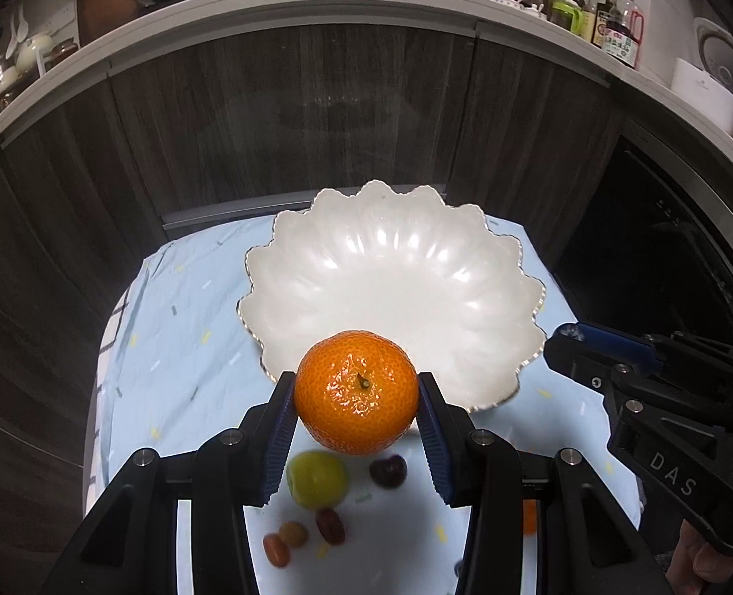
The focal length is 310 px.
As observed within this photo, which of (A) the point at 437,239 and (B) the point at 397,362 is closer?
(B) the point at 397,362

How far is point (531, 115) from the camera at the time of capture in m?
0.461

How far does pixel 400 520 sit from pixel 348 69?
55.8cm

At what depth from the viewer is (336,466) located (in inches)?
7.80

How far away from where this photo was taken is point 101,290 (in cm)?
59.5

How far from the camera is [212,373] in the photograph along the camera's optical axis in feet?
0.877

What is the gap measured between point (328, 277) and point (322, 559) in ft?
0.933

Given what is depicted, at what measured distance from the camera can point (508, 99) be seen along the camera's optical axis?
0.433 m

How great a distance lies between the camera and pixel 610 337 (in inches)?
4.73

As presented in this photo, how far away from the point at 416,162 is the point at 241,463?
0.567m

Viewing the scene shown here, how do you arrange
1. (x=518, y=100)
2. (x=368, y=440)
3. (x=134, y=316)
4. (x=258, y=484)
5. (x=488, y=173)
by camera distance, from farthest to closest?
(x=488, y=173), (x=518, y=100), (x=134, y=316), (x=368, y=440), (x=258, y=484)

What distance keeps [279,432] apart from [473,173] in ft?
2.027

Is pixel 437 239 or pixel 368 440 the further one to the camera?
pixel 437 239

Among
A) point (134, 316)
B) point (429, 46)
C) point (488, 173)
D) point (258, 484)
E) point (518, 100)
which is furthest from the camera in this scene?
point (488, 173)

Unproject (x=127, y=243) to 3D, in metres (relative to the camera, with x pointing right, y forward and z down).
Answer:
(-0.524, 0.519, -0.121)

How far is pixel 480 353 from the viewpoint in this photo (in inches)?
11.30

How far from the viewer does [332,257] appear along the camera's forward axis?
1.155 ft

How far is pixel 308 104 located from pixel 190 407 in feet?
1.471

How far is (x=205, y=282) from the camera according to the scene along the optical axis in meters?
0.336

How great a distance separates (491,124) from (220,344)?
0.569 metres

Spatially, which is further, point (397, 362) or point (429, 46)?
point (429, 46)

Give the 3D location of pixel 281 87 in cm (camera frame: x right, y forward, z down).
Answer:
(-12.6, 37.5, -32.2)

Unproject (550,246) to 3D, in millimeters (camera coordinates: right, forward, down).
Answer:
(532, 766, -149)
